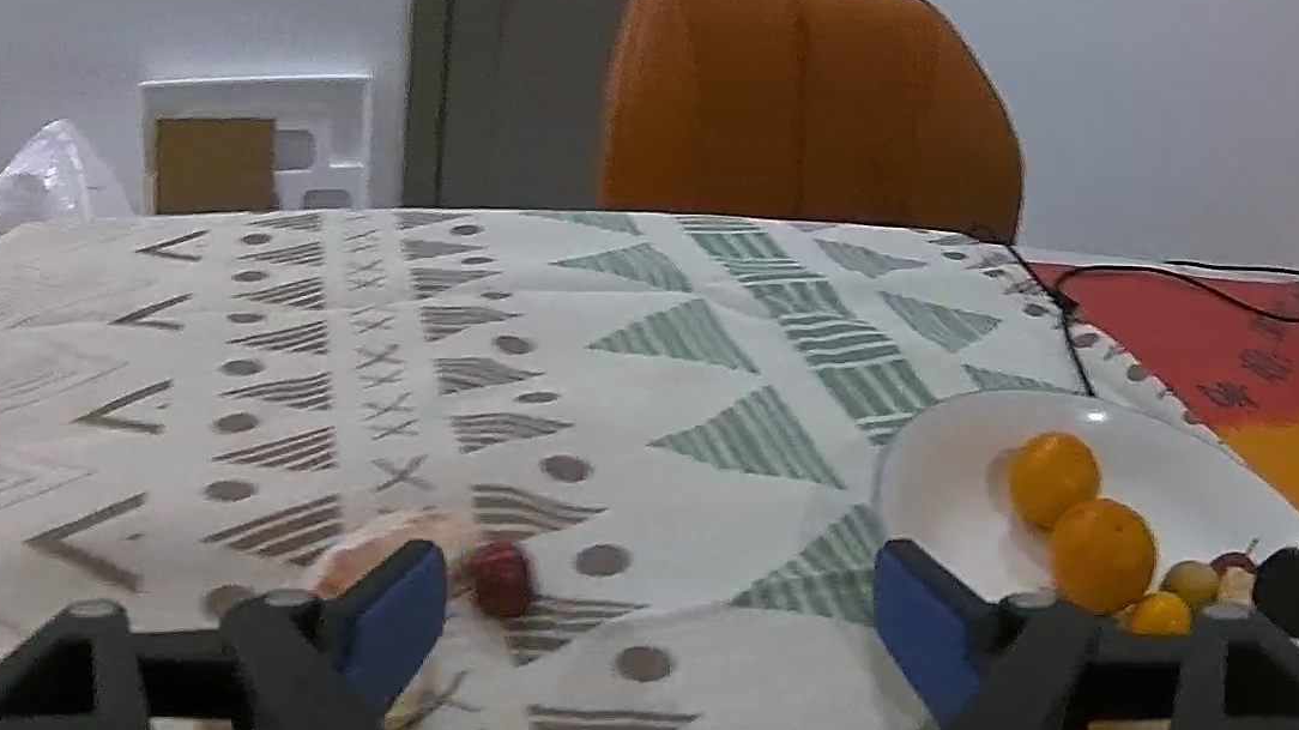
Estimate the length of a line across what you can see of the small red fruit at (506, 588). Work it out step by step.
Physical size ≈ 2.5 cm
Edges: (486, 542), (518, 616)
Size in pixels = √((518 − 486)² + (616 − 542)²) = 81 px
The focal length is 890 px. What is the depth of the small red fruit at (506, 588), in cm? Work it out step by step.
Depth = focal length × physical size ÷ size in pixels = 890 × 2.5 ÷ 81 = 27.5 cm
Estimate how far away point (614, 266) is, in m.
0.50
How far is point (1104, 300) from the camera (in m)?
0.60
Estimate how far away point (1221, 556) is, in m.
0.30
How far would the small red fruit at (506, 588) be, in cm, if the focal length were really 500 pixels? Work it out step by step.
Depth = focal length × physical size ÷ size in pixels = 500 × 2.5 ÷ 81 = 15.4 cm
